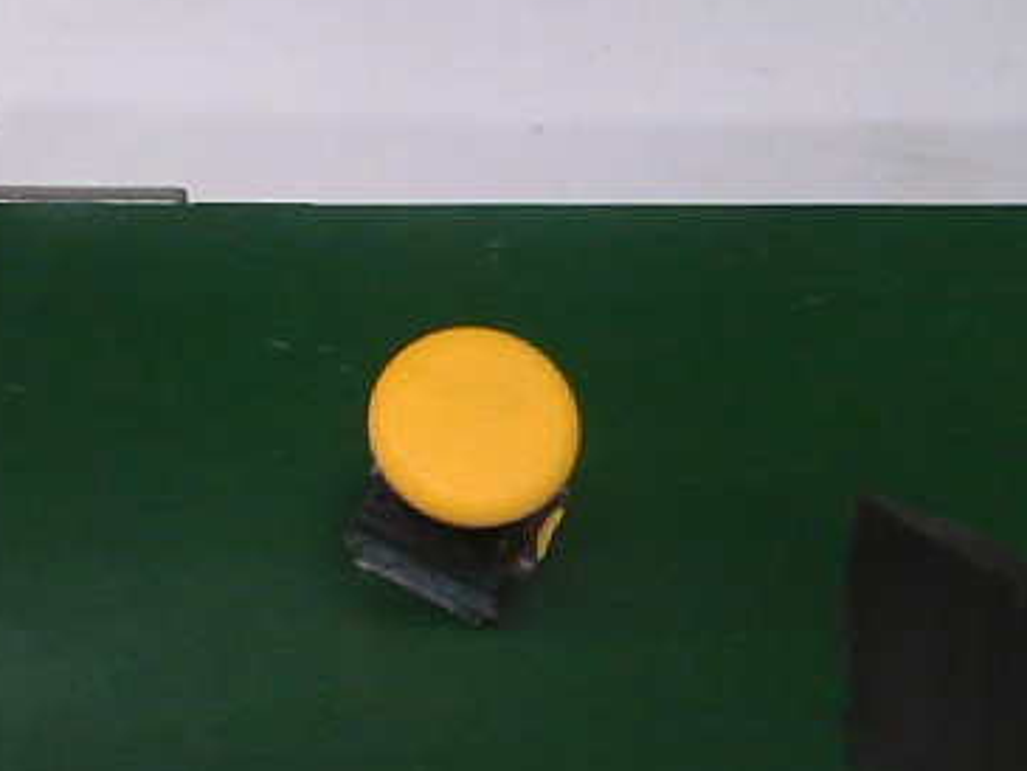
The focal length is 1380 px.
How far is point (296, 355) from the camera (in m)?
0.332
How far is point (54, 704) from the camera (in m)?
0.293
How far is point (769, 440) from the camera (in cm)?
32.7
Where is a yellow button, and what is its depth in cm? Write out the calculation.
Position in the image: (471, 409)
Opposite edges: (400, 353), (545, 499)
Apparent size = √((545 − 400)² + (499 − 353)²) = 206 px
Real size ≈ 4.0 cm
Distance from the camera = focal length × real size ÷ apparent size = 1380 × 4.0 ÷ 206 = 26.8 cm
